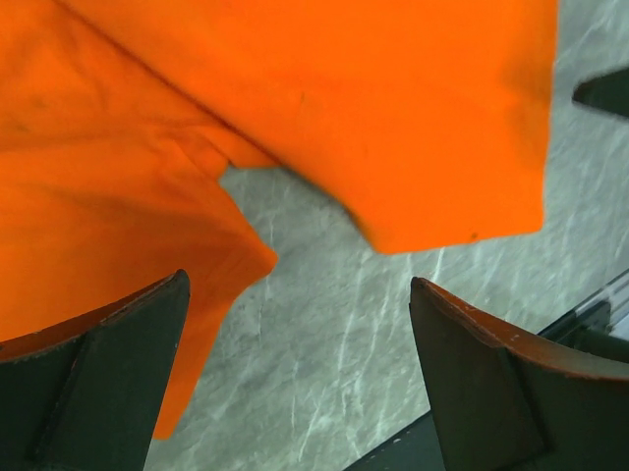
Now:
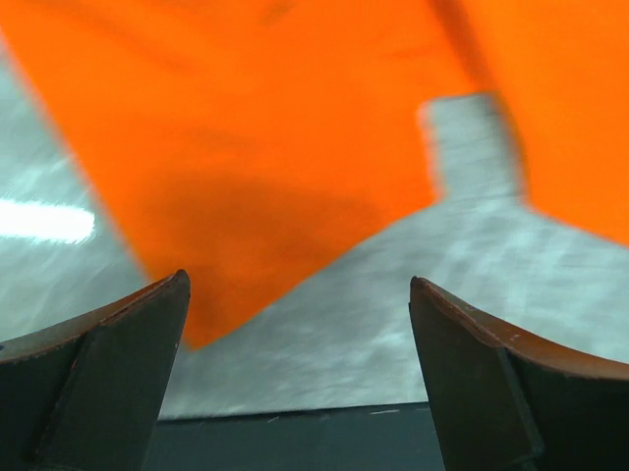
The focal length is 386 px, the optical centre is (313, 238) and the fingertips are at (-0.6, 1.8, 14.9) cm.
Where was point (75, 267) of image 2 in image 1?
out of view
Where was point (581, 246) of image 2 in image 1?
[453, 257]
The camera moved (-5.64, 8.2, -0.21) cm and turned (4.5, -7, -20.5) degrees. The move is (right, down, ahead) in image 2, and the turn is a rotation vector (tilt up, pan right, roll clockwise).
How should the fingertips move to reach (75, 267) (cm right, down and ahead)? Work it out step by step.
Match in image 1: out of view, so can't triangulate
Depth ~ 17.1 cm
Right of the camera ~ -10.7 cm
Down from the camera ~ 1.3 cm
From the fingertips = (right, down, depth) - fingertips = (-10.7, 1.3, 17.1) - (-0.6, 1.8, 14.9) = (-10.1, -0.5, 2.2) cm
If I closed now, would that point be between the fingertips? no
